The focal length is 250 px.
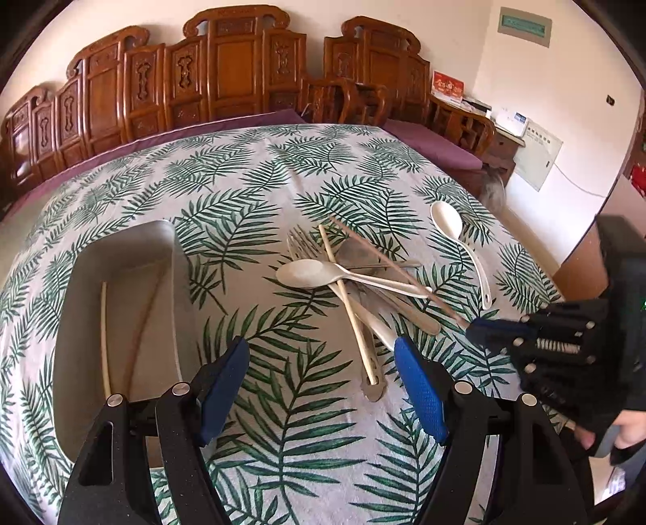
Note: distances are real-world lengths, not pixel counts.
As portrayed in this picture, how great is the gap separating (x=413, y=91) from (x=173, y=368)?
1.689m

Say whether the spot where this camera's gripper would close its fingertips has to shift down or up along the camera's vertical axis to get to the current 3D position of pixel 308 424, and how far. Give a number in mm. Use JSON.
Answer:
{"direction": "down", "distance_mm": 72}

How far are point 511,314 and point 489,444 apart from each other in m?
0.166

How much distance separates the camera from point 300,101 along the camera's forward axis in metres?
1.023

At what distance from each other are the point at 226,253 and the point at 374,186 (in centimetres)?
25.6

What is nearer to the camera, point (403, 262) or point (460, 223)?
point (403, 262)

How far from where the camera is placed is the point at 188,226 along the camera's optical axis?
10.74 inches

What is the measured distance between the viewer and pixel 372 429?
6.16 inches

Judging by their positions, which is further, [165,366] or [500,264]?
[500,264]

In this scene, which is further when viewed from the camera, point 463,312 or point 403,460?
point 463,312

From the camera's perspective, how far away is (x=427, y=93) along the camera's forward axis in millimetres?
1166

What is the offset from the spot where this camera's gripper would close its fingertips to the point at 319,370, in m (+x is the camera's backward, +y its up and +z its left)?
(-0.054, -0.040, 0.002)

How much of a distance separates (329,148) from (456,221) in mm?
301

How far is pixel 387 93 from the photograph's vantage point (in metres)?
0.655

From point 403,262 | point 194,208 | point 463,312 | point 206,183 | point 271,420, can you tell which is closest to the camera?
point 271,420

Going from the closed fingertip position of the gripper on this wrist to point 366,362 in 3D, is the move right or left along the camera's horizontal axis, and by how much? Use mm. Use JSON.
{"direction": "right", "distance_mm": 36}

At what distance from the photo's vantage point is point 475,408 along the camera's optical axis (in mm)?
63

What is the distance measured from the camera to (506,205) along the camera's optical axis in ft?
4.588

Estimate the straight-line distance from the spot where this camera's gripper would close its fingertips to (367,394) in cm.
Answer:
8.0

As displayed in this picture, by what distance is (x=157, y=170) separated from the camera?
371mm

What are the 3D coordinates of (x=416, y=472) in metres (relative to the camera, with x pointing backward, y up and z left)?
(-0.132, -0.148, -0.070)

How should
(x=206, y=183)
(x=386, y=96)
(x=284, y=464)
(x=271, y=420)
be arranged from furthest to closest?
(x=386, y=96)
(x=206, y=183)
(x=271, y=420)
(x=284, y=464)

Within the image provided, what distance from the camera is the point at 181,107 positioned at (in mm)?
839

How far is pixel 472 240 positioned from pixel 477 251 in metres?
0.027

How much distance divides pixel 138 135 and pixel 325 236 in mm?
1239

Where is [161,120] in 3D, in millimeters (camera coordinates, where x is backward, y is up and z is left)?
(-834, 741, 776)

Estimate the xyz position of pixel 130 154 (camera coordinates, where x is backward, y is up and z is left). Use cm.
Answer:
(-43.3, 30.4, 48.7)
